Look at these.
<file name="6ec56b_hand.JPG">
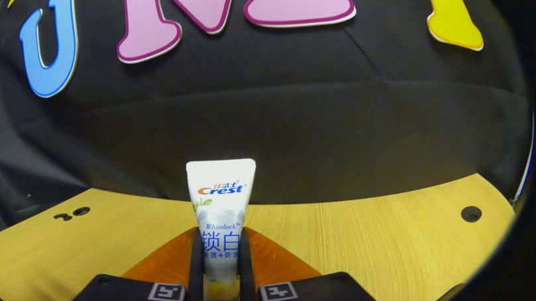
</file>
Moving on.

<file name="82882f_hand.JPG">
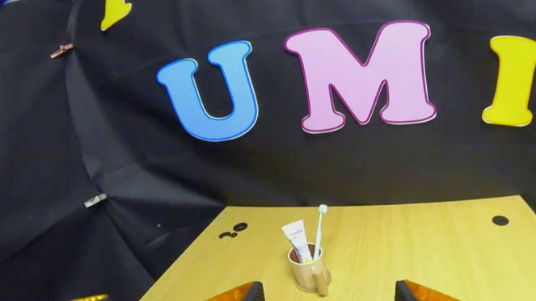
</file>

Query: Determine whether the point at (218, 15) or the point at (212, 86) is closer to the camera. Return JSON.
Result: {"value": "point at (218, 15)"}
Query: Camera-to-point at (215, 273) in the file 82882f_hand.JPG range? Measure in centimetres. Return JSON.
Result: {"value_cm": 65.8}
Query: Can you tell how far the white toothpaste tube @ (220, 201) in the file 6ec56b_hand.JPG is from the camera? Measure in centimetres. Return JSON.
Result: {"value_cm": 13.4}
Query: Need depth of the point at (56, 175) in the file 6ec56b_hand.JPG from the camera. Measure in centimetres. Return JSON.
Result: {"value_cm": 45.0}
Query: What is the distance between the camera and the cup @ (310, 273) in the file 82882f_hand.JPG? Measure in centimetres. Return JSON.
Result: {"value_cm": 49.1}
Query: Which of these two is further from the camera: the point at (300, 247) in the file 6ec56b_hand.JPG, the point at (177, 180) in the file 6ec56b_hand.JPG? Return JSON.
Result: {"value": "point at (177, 180) in the file 6ec56b_hand.JPG"}
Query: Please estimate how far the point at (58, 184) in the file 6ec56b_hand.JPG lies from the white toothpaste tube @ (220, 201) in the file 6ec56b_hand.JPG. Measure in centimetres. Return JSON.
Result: {"value_cm": 76.4}
